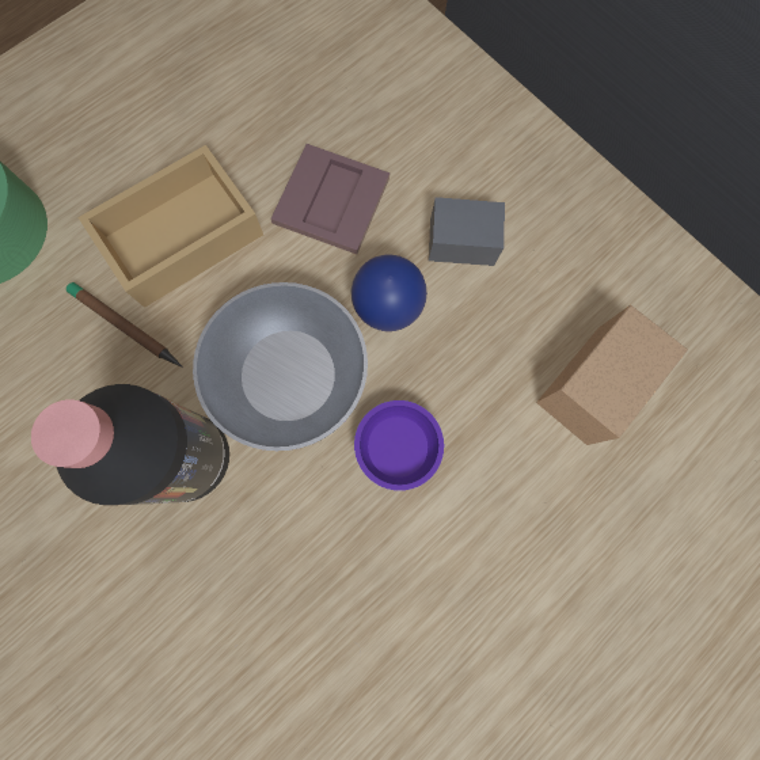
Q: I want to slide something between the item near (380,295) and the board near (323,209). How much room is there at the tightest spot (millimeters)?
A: 27 mm
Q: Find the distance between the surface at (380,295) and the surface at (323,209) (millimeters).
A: 119 mm
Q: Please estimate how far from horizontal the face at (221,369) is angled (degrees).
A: 49 degrees
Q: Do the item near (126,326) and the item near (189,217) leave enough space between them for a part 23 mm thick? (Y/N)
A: N
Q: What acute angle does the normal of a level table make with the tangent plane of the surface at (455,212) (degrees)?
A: 90 degrees
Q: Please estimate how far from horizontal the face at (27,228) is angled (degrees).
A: 90 degrees
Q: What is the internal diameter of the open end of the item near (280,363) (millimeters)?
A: 115 mm
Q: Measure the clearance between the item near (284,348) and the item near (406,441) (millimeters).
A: 12 mm
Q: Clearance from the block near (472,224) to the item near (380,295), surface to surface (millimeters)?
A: 24 mm
